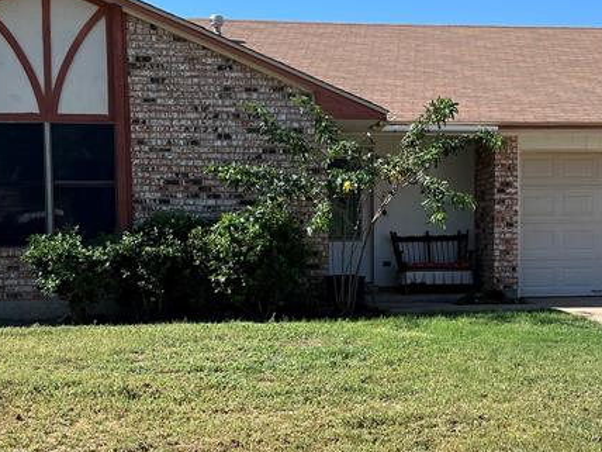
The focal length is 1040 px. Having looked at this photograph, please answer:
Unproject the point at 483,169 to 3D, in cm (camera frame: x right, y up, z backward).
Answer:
(275, 84, -1568)

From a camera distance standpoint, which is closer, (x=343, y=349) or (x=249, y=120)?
(x=343, y=349)

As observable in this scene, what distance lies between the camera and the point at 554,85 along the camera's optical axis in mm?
16637

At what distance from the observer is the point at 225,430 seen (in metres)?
6.53

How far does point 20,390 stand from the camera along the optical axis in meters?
7.44

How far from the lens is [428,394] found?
735 centimetres

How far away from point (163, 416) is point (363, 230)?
30.9 ft

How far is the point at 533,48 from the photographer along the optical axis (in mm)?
19098

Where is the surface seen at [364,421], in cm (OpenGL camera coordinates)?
(42, -127, -669)

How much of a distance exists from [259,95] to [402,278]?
4157 millimetres

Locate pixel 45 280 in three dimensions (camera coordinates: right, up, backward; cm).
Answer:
(-278, -61, -1157)

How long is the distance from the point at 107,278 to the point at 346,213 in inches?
145

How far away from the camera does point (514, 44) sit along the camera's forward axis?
19378 mm

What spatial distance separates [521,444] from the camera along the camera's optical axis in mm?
6226

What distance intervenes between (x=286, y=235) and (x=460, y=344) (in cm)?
329

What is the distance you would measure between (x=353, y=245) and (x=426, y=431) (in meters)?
8.11

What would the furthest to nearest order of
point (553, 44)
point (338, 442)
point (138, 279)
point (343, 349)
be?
point (553, 44) → point (138, 279) → point (343, 349) → point (338, 442)

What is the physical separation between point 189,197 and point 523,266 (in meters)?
5.48

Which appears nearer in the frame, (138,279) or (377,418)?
(377,418)

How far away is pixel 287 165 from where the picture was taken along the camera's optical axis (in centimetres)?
1290

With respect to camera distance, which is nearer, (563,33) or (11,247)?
(11,247)

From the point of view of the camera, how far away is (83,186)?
502 inches

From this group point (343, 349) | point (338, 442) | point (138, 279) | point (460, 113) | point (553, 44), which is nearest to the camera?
point (338, 442)
